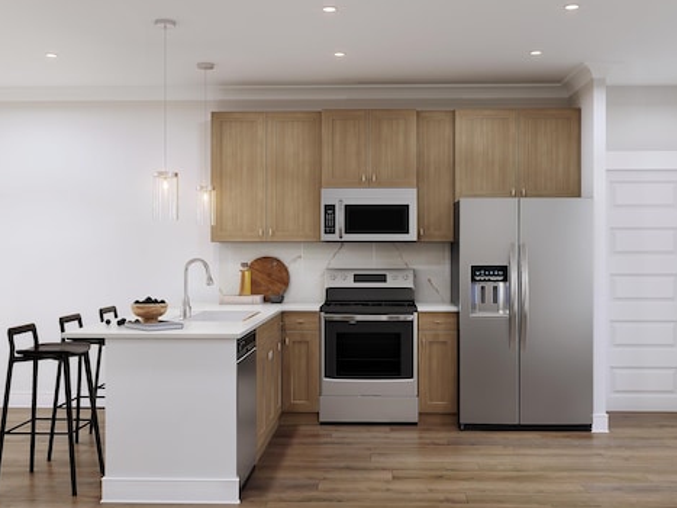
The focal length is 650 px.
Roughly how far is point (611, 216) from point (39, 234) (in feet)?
16.2

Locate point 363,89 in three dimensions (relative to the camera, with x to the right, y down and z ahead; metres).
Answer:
(0.21, -1.42, 5.60)

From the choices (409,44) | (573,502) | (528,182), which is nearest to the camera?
(573,502)

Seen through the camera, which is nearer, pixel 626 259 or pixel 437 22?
pixel 437 22

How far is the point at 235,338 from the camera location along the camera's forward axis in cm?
352

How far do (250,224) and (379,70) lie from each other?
5.42 feet

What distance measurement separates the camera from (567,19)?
3.92 m

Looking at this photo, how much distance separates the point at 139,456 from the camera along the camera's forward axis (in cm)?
357

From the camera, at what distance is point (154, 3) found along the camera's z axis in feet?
12.2

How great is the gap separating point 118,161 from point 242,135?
3.89ft

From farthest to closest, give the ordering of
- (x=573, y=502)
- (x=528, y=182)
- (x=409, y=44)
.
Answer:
1. (x=528, y=182)
2. (x=409, y=44)
3. (x=573, y=502)

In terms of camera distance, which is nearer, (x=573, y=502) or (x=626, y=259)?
(x=573, y=502)

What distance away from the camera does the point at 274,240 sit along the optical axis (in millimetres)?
5537

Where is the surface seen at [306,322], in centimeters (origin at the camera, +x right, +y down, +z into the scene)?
(-26, 55, 528)

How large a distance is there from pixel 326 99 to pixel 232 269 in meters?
1.71

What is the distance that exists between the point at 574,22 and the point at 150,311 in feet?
10.1

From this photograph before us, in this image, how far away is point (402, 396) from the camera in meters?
5.12

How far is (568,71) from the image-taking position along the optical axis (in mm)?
5118

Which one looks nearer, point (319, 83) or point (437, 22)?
point (437, 22)

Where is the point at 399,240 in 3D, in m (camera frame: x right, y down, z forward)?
(0.50, -0.11, 5.38)

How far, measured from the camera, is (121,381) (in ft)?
11.7

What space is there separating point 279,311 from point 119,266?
5.49ft

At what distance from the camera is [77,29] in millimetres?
4180
